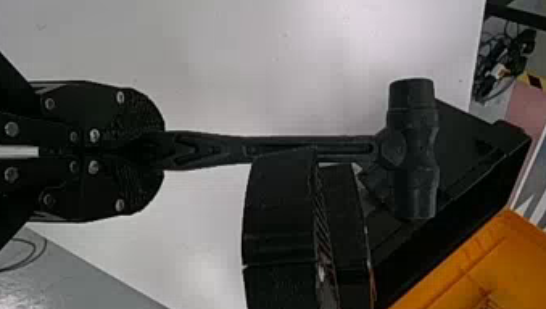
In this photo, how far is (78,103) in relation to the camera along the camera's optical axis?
139 mm

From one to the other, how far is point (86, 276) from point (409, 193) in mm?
1502

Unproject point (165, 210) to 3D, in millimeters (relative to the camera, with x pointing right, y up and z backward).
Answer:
(-116, -60, -377)

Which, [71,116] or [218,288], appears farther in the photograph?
[218,288]

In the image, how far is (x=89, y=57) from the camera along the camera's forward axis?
0.837 ft

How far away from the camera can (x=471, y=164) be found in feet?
1.397

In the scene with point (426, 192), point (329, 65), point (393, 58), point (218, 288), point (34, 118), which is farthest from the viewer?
point (218, 288)

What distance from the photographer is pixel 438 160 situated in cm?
44.5

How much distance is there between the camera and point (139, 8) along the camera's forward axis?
25.5cm

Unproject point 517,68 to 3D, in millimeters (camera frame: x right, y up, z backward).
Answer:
(1592, 561, -2248)

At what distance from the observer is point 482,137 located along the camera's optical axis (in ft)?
1.451

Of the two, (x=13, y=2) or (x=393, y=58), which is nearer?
(x=13, y=2)

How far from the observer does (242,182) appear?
1.371 feet

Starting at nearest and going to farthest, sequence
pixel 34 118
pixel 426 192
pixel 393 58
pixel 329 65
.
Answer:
pixel 34 118 < pixel 426 192 < pixel 329 65 < pixel 393 58

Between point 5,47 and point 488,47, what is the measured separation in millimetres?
2376

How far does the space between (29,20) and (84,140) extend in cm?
14.0

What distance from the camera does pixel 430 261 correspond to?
530mm

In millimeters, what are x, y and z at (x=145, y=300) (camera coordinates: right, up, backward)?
(-595, -684, -1633)

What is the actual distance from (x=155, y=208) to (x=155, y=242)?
5.2 centimetres

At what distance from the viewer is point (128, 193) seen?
0.541ft

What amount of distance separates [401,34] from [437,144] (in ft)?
0.497

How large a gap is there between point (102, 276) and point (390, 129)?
1.525 metres
